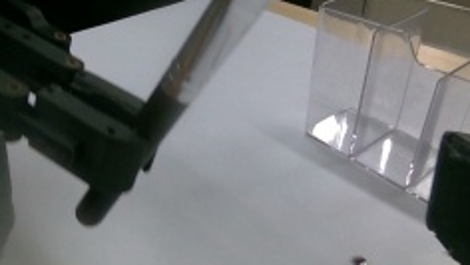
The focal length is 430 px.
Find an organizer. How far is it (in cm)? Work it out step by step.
Location: (449, 44)
Edge pixels: (417, 194), (461, 6)
Apparent span = sqrt((461 - 417)**2 + (194 - 6)**2) = 193 px
Actual span ~ 11.7 cm
Distance = focal length * actual span / apparent span = 430 * 11.7 / 193 = 26.1 cm
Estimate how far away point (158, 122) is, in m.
0.137
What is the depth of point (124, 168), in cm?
13.9
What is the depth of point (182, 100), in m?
0.132
